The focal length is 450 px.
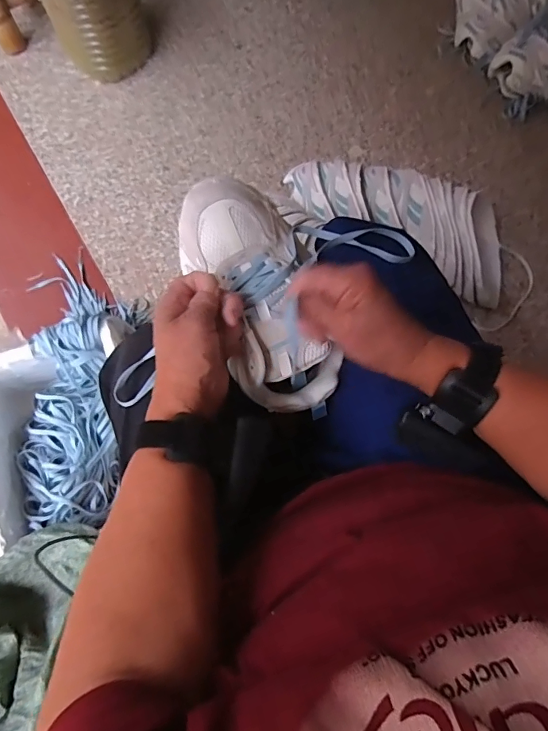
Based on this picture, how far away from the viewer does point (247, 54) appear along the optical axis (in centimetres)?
111.2

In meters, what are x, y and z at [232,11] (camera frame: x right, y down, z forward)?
(-0.106, -0.898, 1.150)

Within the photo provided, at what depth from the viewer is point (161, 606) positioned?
0.272 m

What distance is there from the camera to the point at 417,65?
108.7 centimetres

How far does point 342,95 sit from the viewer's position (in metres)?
1.074

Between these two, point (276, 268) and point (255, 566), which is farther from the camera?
point (276, 268)

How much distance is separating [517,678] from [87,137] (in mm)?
1188

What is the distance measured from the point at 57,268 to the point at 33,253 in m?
0.062

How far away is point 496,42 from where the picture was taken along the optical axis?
1.020m

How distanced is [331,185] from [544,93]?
0.571 metres

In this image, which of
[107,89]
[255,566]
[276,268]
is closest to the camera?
[255,566]

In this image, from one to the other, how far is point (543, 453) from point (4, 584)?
0.679 metres

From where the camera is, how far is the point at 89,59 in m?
1.040

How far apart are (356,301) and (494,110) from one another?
1.012 metres

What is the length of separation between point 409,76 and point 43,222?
91.2 centimetres

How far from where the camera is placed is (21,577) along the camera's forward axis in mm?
630

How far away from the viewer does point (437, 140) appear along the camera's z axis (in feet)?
3.379

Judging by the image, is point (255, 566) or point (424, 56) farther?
point (424, 56)

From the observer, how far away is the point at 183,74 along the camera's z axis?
1.085 metres

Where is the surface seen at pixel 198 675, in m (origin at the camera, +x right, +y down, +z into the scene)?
(-0.044, 0.181, 0.264)

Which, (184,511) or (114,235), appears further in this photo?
(114,235)

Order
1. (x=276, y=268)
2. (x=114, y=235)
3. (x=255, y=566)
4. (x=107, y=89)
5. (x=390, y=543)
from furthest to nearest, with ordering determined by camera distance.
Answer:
(x=107, y=89) > (x=114, y=235) > (x=276, y=268) > (x=255, y=566) > (x=390, y=543)

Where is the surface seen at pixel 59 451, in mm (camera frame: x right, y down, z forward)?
(-354, 143, 747)
